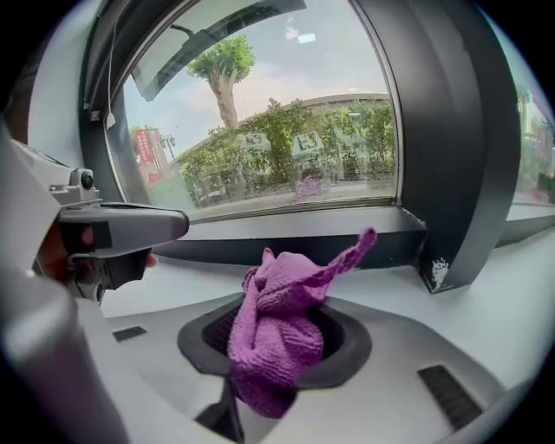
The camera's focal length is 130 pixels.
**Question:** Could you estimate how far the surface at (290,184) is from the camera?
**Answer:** 21.1 cm.

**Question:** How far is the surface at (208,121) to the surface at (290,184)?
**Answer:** 19.7 cm.

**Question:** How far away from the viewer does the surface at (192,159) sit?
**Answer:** 24.0 cm.

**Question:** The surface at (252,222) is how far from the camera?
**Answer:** 21.3 cm.

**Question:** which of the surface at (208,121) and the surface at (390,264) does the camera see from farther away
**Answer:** The surface at (208,121).

